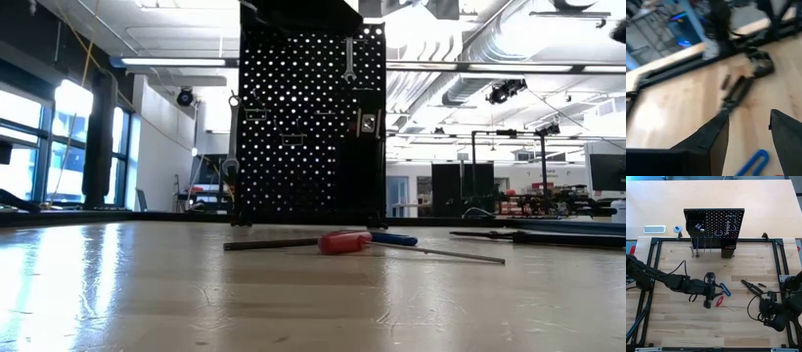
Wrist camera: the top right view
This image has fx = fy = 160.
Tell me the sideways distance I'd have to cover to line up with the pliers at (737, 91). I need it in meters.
About 0.011 m left.
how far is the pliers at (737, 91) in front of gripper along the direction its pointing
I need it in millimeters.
About 282 mm.
